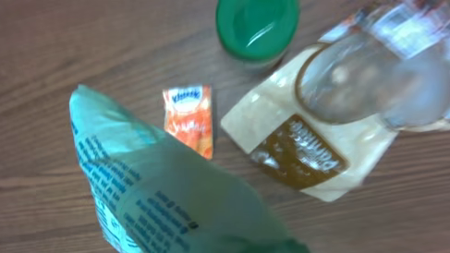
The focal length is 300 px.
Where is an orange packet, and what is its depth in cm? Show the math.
Location: (188, 101)
Endpoints: (164, 123), (210, 122)
Span in pixels = sqrt((210 - 164)**2 + (123 - 122)**2) = 46 px
Actual span ~ 4.8 cm
Distance from the camera = focal length * actual span / span in pixels = 300 * 4.8 / 46 = 31.3 cm
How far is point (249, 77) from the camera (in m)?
0.322
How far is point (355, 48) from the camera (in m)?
0.283
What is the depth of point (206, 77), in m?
0.326
